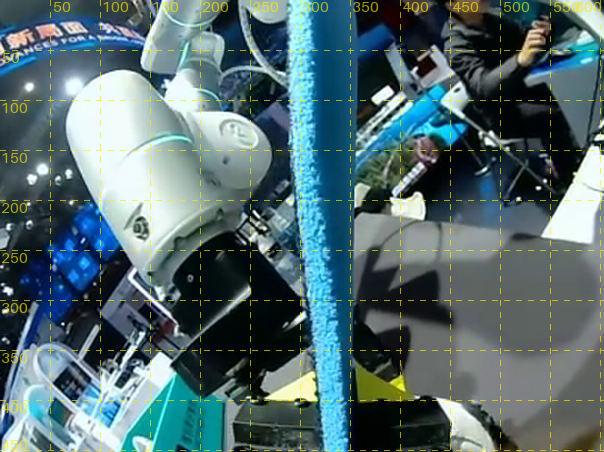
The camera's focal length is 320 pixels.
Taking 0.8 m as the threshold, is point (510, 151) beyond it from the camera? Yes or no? yes
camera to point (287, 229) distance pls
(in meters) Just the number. 2.47
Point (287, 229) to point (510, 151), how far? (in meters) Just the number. 1.68
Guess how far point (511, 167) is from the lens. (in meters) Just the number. 1.74
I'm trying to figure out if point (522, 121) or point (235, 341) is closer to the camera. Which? point (235, 341)
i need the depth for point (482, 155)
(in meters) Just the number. 2.14
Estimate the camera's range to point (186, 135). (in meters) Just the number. 0.24
